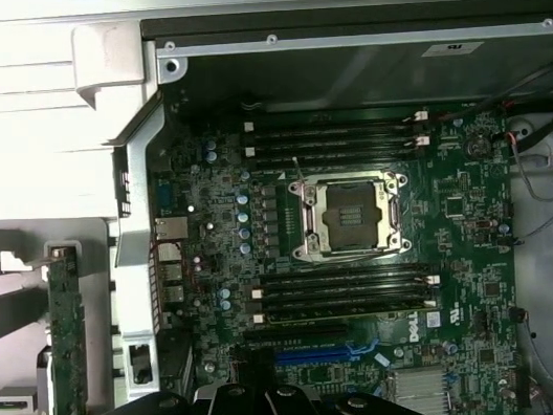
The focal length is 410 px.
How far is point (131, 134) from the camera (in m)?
0.214
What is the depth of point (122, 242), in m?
0.212
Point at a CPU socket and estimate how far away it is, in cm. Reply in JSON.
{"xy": [349, 208], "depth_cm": 34.8}
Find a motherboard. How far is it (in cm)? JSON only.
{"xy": [337, 242], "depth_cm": 34.8}
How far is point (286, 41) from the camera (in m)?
0.199
